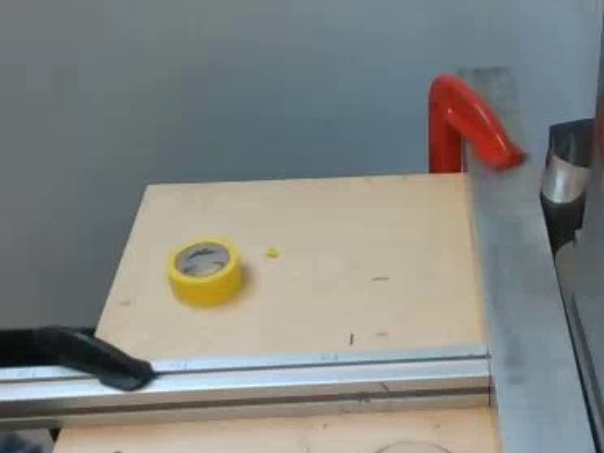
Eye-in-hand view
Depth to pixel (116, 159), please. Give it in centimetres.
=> 110.9
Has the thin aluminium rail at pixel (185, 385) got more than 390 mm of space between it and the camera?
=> Yep.
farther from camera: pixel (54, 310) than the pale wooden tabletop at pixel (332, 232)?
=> Yep.
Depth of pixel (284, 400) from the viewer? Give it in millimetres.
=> 632
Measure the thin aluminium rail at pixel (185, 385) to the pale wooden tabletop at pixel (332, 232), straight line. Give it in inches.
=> 8.3
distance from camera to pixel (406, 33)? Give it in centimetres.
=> 99.1
